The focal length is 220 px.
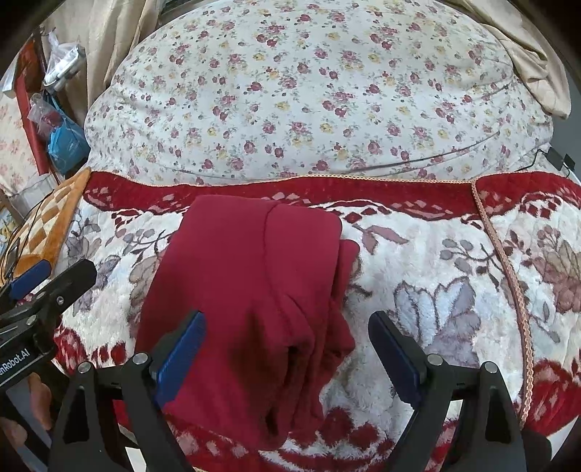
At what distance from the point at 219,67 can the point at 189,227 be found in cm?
43.1

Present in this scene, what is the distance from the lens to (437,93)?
0.33 m

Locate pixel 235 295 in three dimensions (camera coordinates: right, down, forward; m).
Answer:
(-0.042, 0.037, 0.177)

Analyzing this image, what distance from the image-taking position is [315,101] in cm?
38.5

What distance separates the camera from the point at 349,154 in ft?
1.33

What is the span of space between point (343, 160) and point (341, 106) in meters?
0.12

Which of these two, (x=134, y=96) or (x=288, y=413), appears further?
(x=134, y=96)

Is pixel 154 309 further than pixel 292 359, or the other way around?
pixel 154 309

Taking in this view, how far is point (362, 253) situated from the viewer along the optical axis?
26.4 centimetres

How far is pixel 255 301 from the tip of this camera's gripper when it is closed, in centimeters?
4.7

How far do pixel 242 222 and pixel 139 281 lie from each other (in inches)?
7.60

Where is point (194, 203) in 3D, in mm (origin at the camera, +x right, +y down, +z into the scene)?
(-118, -60, 266)

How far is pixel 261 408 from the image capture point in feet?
0.44

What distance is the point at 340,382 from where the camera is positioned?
0.17m

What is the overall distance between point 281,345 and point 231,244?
0.11 metres

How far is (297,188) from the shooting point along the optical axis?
1.373ft

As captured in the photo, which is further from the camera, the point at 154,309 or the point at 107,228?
the point at 107,228

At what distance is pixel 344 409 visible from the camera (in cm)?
15.2

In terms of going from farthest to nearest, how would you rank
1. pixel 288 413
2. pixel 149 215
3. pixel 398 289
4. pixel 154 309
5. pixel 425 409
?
pixel 149 215, pixel 398 289, pixel 154 309, pixel 288 413, pixel 425 409

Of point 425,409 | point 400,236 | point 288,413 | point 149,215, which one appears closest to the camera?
point 425,409

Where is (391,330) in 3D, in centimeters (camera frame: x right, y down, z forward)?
(4.7, 3.6, 8.7)

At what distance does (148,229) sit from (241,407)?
367mm

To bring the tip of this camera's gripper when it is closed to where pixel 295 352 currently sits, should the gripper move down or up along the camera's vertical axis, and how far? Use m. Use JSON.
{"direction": "down", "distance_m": 0.036}

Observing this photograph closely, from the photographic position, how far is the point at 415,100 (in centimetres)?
34.3

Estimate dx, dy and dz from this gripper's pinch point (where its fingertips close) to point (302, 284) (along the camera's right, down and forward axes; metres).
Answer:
(0.011, -0.010, 0.041)

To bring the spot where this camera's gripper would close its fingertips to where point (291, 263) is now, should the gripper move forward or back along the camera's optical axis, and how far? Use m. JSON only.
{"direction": "forward", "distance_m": 0.054}

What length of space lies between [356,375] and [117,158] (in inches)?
32.02
